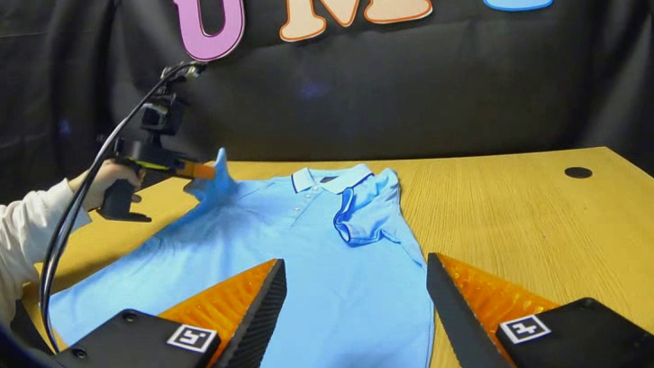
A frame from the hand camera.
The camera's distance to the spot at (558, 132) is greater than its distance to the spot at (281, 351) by twenty-eight centimetres.
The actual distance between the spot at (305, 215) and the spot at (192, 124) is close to fifty-eight centimetres.
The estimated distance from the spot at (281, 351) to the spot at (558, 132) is seventy centimetres.
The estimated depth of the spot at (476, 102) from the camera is fifty-four centimetres.
